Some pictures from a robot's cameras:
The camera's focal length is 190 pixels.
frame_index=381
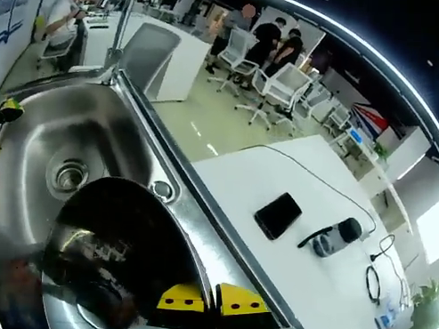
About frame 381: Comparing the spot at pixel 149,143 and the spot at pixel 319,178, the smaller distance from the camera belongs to the spot at pixel 149,143.
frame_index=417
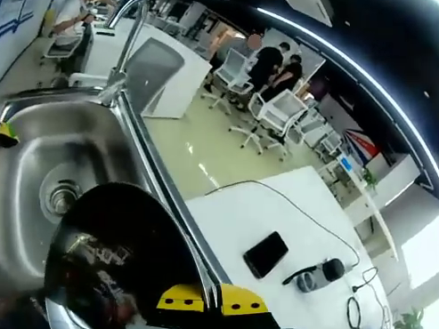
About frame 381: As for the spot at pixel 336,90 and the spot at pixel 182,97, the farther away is the spot at pixel 336,90.
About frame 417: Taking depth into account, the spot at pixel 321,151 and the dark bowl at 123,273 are 211 inches apart.
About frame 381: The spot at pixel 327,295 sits 13 inches from the camera.
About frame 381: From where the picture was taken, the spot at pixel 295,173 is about 24 inches away.
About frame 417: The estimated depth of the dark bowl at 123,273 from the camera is 5 inches.
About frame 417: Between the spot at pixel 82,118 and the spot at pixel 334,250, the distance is 41 inches.
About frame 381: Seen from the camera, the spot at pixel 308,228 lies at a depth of 18 inches.
